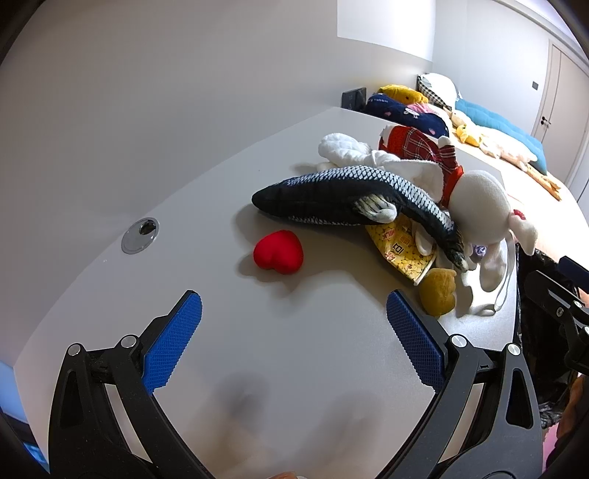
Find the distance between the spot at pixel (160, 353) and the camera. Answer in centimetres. Looks like 6.5 cm.
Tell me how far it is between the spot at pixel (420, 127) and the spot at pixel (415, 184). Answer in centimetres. About 47.5 cm, straight-line.
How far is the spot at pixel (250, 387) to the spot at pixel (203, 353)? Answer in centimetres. Estimated: 5.1 cm.
